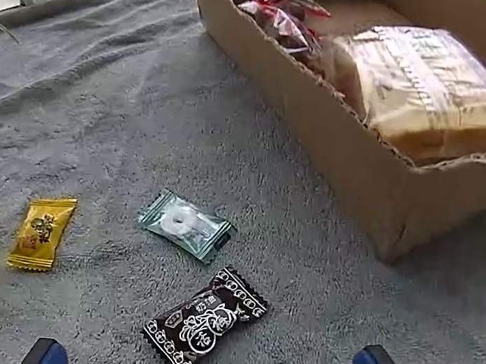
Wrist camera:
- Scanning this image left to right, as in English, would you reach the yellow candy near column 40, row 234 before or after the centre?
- Before.
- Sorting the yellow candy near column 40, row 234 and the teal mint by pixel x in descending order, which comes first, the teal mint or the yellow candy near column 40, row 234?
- The teal mint.
